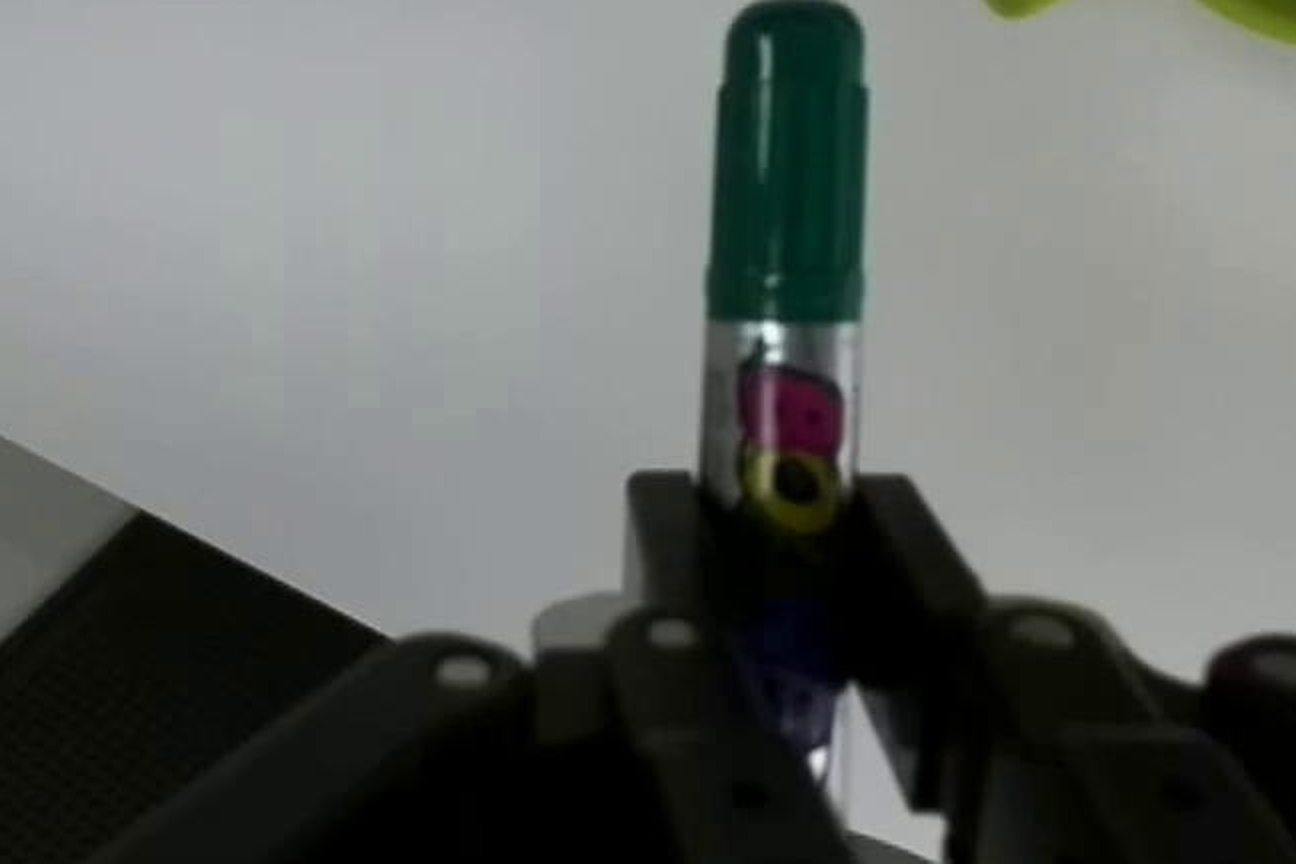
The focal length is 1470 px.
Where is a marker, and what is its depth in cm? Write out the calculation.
Position in the image: (789, 145)
Endpoints: (702, 384), (856, 391)
Size in pixels = √((856 - 702)² + (391 - 384)²) = 154 px
Actual size ≈ 1.6 cm
Distance = focal length × actual size / size in pixels = 1470 × 1.6 / 154 = 15.3 cm
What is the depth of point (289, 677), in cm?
98.5
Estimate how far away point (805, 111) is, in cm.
15.6
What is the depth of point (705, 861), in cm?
9.1
